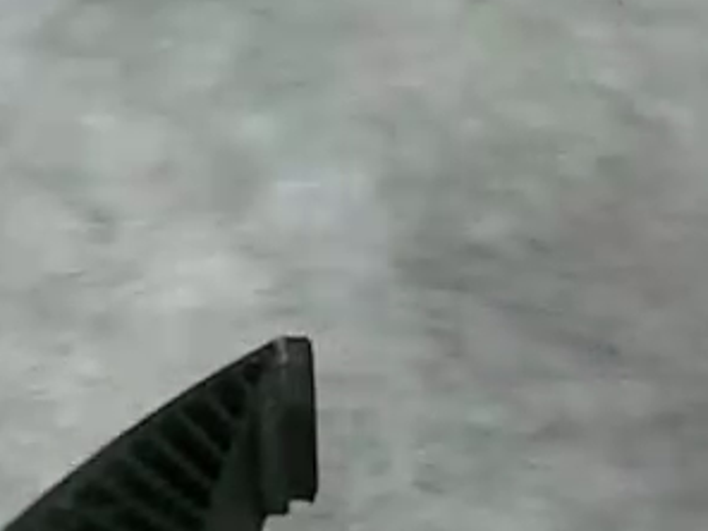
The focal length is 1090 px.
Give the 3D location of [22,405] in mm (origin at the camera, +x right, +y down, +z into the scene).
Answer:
(-47, 20, 158)

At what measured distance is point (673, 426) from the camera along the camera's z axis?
0.160 metres

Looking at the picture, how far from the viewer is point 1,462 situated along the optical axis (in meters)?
0.161

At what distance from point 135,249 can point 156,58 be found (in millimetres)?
27

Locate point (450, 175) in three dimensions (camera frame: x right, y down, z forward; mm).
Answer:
(13, -12, 147)

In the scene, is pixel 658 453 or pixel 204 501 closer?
pixel 204 501

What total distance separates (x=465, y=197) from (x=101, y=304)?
2.07 inches

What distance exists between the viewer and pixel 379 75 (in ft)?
0.466

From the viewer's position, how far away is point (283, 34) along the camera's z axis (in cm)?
14.0

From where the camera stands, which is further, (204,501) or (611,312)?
(611,312)

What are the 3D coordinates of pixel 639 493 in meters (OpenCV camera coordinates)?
(0.042, 0.034, 0.164)

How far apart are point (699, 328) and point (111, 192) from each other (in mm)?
84

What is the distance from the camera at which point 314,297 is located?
0.153m

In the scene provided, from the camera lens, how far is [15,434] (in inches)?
6.27

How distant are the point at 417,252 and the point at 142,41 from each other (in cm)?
4.7

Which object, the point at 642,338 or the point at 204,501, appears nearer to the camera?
the point at 204,501

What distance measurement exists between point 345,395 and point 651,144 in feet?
0.182

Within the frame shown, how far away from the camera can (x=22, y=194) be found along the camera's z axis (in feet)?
0.483

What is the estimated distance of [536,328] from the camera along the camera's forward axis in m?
0.155

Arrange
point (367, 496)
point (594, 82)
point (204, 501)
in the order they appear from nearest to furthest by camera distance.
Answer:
point (204, 501)
point (594, 82)
point (367, 496)

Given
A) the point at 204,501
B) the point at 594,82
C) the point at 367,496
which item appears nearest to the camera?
the point at 204,501

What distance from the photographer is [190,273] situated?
151 millimetres

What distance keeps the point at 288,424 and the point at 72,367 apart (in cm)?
5.2
